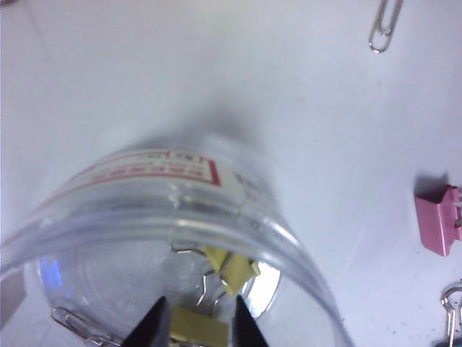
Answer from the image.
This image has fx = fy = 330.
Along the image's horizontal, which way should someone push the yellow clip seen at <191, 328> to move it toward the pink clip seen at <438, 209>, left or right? Right
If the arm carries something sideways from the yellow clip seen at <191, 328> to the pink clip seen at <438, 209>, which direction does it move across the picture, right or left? Right
